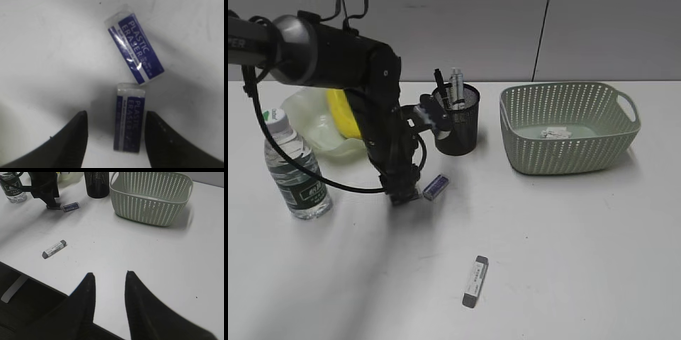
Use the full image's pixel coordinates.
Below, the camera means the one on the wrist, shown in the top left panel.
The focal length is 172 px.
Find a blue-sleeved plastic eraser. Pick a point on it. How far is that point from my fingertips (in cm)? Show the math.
Where the fingertips would meet: pixel (116, 128), depth: about 12.0 cm
Blue-sleeved plastic eraser: pixel (129, 120), depth: about 12.4 cm
Ahead = object depth - fingertip depth = 12.4 - 12.0 = 0.4 cm
Right of the fingertips: about 1.0 cm
Down from the fingertips: about -0.4 cm
Distance = sqrt(ahead^2 + right^2 + down^2) = sqrt(0.4^2 + 1.0^2 + (-0.4)^2) = 1.1 cm
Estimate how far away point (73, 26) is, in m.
0.123
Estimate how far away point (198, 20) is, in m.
0.116
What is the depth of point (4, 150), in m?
0.151
